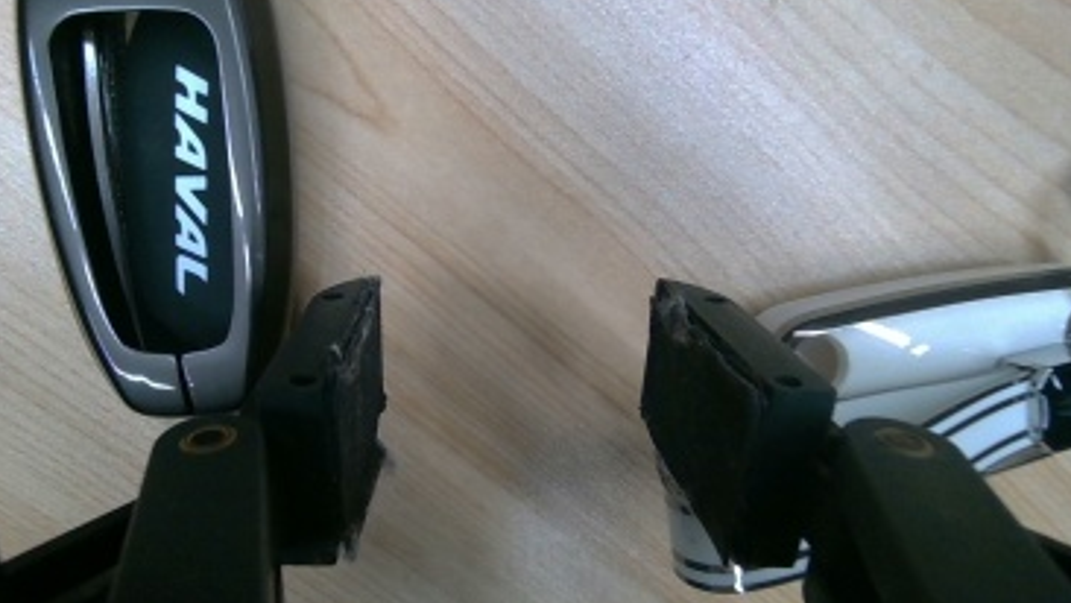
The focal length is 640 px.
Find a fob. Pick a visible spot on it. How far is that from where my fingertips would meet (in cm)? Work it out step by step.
Where the fingertips would meet: at (514, 344), depth ~ 11.2 cm
Fob: at (159, 177), depth ~ 10.6 cm
Forward = object depth - fingertip depth = 10.6 - 11.2 = -0.6 cm
Right of the fingertips ~ -6.0 cm
Down from the fingertips ~ -2.8 cm
Straight-line distance = sqrt(forward**2 + right**2 + down**2) = sqrt((-0.6)**2 + (-6.0)**2 + (-2.8)**2) = 6.6 cm
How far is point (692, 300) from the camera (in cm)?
8.9
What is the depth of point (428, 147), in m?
0.118
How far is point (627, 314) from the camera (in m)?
0.125
